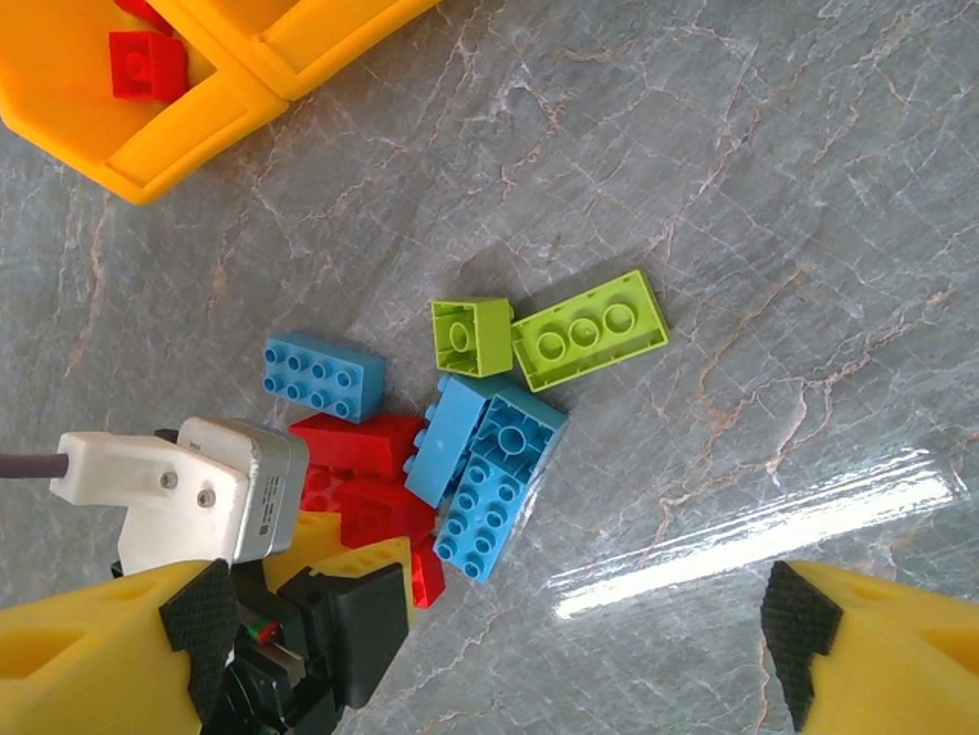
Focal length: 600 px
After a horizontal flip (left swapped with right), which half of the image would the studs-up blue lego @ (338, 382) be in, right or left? right
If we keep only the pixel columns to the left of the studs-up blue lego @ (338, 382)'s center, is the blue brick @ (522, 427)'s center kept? no
